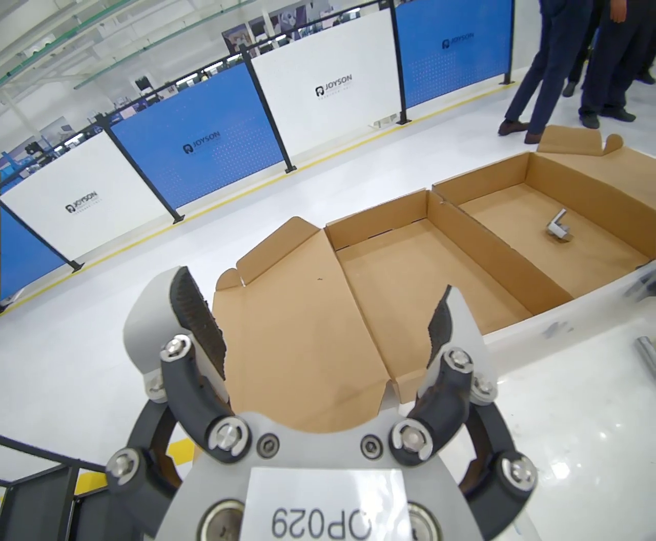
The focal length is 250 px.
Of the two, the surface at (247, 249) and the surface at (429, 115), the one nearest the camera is the surface at (247, 249).
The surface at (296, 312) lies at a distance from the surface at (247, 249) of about 1.5 m.
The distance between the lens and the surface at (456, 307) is 0.1 m.
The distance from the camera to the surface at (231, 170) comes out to 2.3 m.
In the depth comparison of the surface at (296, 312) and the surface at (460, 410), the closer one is the surface at (460, 410).
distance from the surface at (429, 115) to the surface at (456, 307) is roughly 3.3 m
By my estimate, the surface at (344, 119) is 2.5 m from the camera.
